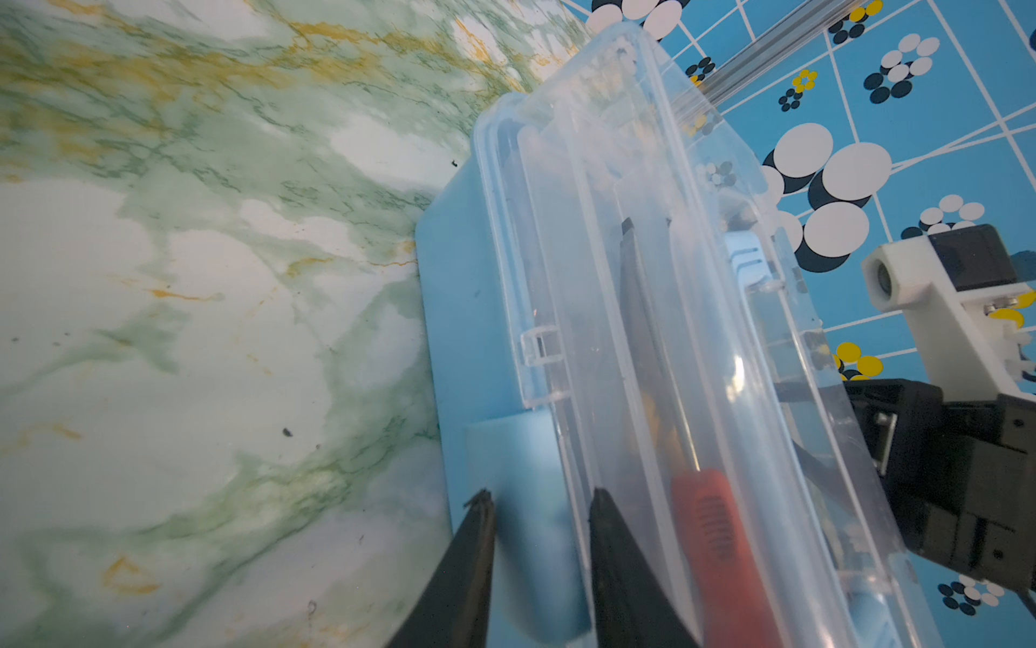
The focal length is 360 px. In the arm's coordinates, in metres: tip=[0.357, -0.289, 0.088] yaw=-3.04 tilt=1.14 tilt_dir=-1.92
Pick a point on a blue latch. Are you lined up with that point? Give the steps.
Blue latch: pixel (522, 450)
Where the gripper would land if lowered vertically: (537, 510)
Gap right in the picture ≈ -0.007 m
Gap up in the picture ≈ 0.013 m
Picture right, in the arm's axes = (cos(yaw), sin(yaw)) = (cos(-3.04), sin(-3.04)) = (-0.995, -0.101)
Picture up, in the arm's axes = (-sin(yaw), cos(yaw)) = (0.101, -0.995)
Move = gap right * picture right + gap up * picture up = -0.007 * (-0.995, -0.101) + 0.013 * (0.101, -0.995) = (0.008, -0.012) m
Target = tip + move = (0.357, -0.289) + (0.008, -0.012) = (0.365, -0.301) m
Distance to move = sqrt(0.008^2 + (-0.012)^2) = 0.014 m
Lined up (within 0.02 m)? 0.014 < 0.02, so yes
